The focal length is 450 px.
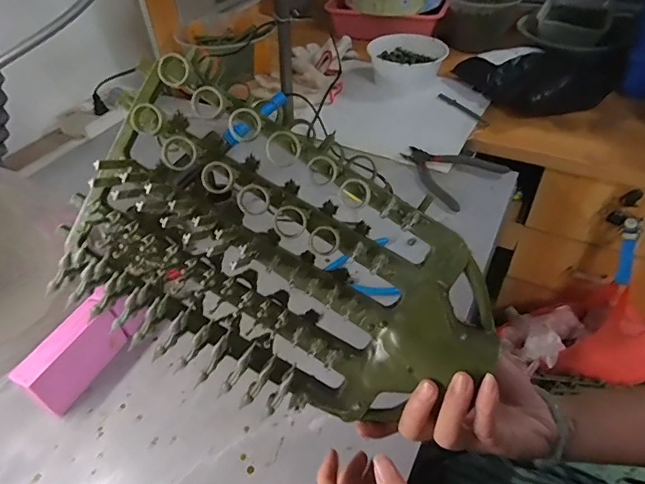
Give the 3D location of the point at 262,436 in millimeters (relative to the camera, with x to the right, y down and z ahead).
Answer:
(-61, 198, 458)

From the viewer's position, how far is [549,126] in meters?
0.84

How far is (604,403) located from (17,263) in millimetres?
695

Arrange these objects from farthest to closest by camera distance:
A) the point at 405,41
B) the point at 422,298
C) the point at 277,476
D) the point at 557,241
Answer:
the point at 405,41 > the point at 557,241 > the point at 277,476 > the point at 422,298

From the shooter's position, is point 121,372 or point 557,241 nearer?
point 121,372

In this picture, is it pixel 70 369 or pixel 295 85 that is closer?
pixel 70 369

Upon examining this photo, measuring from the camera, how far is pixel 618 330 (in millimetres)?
848

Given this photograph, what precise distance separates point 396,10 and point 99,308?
1035mm

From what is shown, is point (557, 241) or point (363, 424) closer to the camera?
point (363, 424)

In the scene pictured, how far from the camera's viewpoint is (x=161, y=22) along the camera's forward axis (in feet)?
3.31

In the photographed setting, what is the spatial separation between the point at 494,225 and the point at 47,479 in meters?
0.69

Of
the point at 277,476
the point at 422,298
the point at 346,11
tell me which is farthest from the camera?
the point at 346,11

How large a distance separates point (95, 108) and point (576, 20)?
3.721 ft

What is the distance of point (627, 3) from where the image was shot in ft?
3.40

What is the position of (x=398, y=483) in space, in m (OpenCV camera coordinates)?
(0.052, 0.164, 0.305)

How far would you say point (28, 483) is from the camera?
1.423 ft

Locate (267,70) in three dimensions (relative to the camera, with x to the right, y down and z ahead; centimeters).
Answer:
(-12.3, -38.4, 100.9)

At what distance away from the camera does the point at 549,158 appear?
0.79 m

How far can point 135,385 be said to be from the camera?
506 millimetres

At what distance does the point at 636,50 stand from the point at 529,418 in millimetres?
872

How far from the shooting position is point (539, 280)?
3.181 ft

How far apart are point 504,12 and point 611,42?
24.4 centimetres

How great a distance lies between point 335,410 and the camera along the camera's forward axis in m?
0.36
